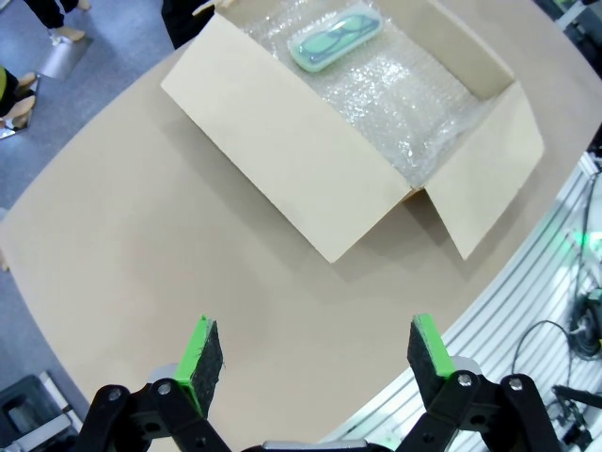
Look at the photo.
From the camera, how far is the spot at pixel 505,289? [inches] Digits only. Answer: 23.2
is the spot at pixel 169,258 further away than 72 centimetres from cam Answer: No.
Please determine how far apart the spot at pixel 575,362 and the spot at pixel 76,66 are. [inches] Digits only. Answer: 94.6
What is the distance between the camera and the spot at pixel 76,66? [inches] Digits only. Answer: 56.3
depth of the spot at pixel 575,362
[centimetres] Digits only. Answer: 58.4
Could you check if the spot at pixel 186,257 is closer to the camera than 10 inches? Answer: No.
